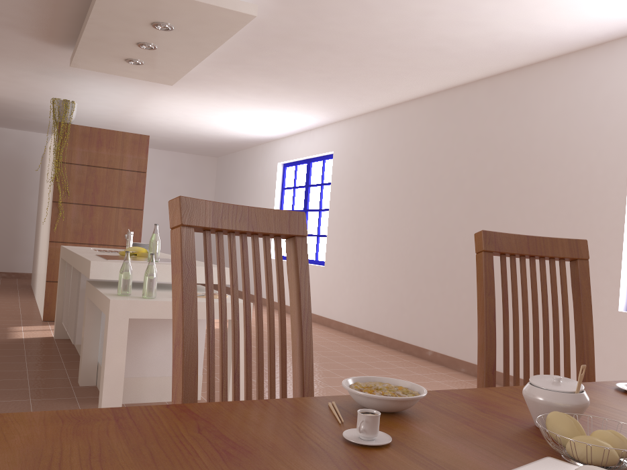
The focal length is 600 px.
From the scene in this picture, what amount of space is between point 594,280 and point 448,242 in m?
1.52

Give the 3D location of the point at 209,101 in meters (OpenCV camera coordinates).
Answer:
(-1.19, -1.51, 6.75)

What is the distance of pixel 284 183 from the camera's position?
29.2 ft

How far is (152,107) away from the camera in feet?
24.1

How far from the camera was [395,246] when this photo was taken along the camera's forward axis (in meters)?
6.06

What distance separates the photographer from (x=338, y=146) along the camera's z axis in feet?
23.9

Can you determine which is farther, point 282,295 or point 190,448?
point 282,295

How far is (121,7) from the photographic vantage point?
3.69 meters

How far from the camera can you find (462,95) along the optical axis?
209 inches

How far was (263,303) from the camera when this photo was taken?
8971 millimetres

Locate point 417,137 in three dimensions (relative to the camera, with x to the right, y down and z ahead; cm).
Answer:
(102, -96, 586)

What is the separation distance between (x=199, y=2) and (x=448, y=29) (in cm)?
166

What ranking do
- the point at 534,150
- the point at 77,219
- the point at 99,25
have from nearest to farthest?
the point at 99,25, the point at 534,150, the point at 77,219

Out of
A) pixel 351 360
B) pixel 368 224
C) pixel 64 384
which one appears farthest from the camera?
pixel 368 224

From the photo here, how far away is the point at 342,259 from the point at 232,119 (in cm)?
236

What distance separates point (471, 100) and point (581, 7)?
170cm

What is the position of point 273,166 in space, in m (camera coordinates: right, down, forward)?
(-0.61, -1.05, 9.05)

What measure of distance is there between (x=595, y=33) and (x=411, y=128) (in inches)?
88.5

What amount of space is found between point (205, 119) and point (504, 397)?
7164mm

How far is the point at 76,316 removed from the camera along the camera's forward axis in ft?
13.7

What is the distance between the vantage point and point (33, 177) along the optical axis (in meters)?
10.1

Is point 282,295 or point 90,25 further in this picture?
point 90,25

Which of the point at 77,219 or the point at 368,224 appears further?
the point at 368,224
